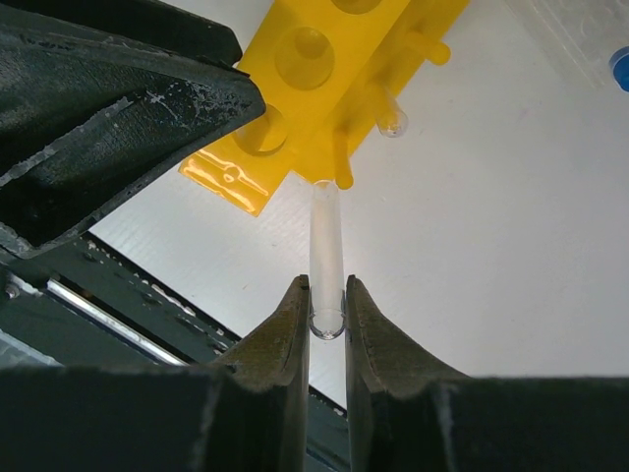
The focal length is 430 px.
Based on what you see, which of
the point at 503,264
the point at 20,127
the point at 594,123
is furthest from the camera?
the point at 503,264

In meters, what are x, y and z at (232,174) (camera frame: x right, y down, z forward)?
(-0.034, -0.026, 0.179)

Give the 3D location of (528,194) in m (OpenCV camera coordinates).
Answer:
(0.143, -0.028, 0.276)

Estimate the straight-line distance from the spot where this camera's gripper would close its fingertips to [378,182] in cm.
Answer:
14.0

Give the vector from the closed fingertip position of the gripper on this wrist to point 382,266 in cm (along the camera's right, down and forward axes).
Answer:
(4.4, 0.5, 15.7)

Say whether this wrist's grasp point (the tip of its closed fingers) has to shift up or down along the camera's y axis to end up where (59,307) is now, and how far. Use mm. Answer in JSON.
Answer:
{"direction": "down", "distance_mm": 36}

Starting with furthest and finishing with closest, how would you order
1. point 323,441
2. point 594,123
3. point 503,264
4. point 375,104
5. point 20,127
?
point 323,441 → point 503,264 → point 594,123 → point 375,104 → point 20,127

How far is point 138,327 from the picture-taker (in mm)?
333

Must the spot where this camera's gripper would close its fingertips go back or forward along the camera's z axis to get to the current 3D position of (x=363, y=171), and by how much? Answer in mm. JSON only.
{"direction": "forward", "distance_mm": 121}

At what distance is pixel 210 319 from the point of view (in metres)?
0.33

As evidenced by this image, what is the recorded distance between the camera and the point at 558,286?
1.024 ft

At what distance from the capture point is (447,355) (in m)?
0.35

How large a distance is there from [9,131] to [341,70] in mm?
106

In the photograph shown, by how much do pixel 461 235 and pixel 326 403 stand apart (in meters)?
0.20

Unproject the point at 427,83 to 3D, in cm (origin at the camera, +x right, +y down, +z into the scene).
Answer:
(6.5, -8.9, 24.3)

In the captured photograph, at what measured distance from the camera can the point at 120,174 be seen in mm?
129

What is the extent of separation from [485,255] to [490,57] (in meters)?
0.13

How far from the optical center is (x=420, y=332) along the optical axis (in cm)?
33.6

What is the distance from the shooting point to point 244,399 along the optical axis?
4.1 cm

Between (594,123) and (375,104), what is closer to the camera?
(375,104)

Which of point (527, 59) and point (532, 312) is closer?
point (527, 59)

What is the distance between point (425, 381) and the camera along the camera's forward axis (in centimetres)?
6.5

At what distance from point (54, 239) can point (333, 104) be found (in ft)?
0.34

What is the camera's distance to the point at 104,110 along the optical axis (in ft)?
0.38

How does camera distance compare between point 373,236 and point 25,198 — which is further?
point 373,236

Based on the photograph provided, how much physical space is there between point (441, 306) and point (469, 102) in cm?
15.4

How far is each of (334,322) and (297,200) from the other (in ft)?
0.53
